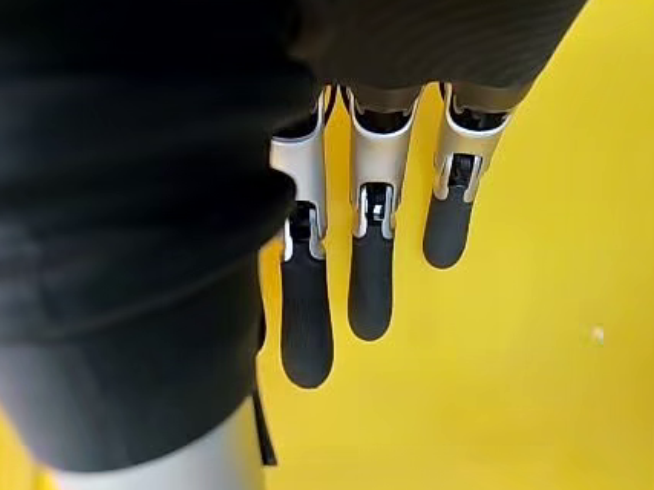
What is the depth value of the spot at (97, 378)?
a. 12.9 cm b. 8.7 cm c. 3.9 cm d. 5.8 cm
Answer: d
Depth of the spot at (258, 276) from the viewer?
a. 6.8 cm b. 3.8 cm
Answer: a
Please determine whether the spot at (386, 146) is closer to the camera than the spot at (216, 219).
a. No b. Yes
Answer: a
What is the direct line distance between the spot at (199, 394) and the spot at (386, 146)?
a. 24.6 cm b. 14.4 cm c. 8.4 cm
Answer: c
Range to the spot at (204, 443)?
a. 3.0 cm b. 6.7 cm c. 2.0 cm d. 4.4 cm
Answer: b
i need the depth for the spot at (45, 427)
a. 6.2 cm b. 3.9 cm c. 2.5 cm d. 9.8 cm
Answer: a
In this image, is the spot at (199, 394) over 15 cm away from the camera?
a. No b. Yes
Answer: a
